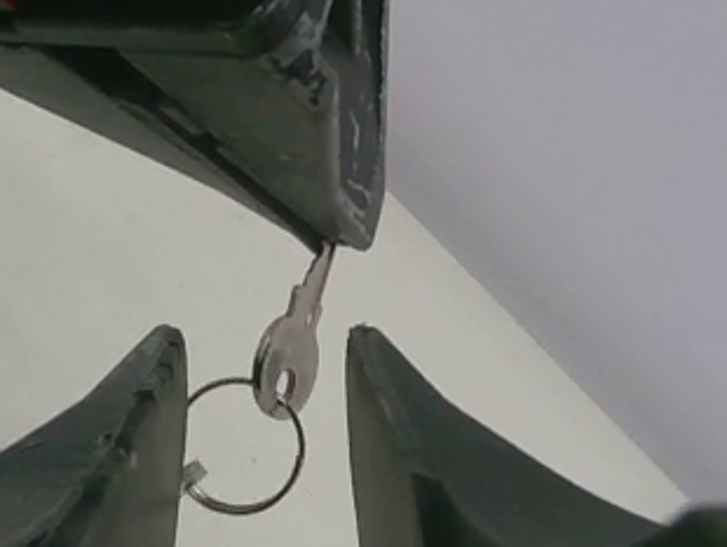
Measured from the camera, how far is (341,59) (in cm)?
13.2

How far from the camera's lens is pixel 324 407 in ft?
1.43

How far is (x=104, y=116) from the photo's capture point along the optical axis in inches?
4.72

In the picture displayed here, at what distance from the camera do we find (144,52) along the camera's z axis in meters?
0.09

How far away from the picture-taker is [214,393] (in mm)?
390

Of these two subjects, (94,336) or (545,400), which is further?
(545,400)

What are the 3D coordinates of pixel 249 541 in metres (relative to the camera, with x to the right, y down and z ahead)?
(-0.044, 0.101, 0.346)

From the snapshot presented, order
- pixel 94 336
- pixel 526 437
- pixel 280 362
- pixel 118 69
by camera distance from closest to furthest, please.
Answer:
pixel 118 69, pixel 280 362, pixel 94 336, pixel 526 437

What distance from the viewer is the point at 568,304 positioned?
0.65m

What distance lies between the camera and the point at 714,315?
61.1 cm

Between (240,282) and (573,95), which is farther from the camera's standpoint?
(573,95)

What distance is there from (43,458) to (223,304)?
35.3 cm

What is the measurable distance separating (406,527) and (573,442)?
0.52 meters

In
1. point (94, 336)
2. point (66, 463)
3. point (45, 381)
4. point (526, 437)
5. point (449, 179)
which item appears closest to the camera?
point (66, 463)

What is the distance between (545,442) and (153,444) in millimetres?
476

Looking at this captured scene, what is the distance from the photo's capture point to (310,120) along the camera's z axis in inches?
4.10

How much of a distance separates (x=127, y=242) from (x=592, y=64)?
13.40 inches

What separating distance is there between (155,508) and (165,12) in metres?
0.05

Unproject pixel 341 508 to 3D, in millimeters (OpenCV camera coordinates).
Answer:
(-10, 100, 394)

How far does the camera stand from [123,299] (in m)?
0.39

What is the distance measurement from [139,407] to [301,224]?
0.06 meters

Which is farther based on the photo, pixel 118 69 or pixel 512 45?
pixel 512 45

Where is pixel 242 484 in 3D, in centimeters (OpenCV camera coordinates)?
(-4.9, 8.4, 36.4)
